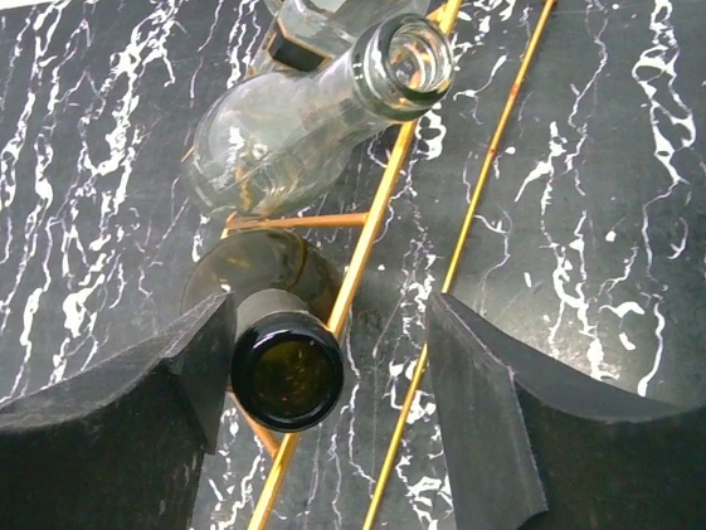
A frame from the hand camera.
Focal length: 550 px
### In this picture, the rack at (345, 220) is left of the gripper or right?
Right

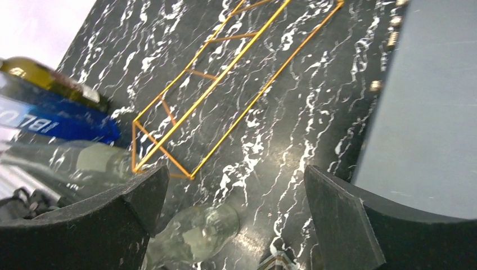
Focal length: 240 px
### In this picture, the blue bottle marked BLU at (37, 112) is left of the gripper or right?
Left

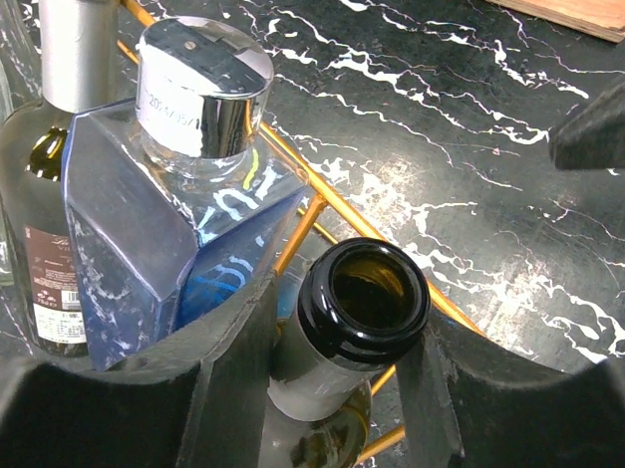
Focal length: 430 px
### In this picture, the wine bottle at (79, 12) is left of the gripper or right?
Left

